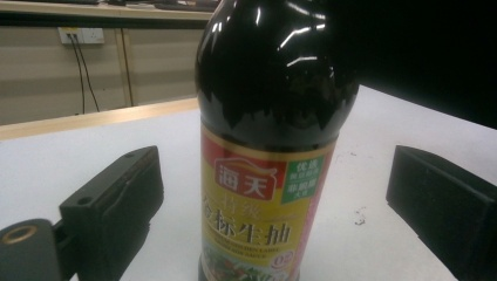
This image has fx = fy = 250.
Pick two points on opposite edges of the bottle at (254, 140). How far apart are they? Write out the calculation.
True span ≈ 5.2 cm
Edge pixels: (202, 140), (334, 140)
Span in the image = 334 - 202 = 132 px
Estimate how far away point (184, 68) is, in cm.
159.6
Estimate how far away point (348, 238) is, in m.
0.223
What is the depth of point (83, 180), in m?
0.253
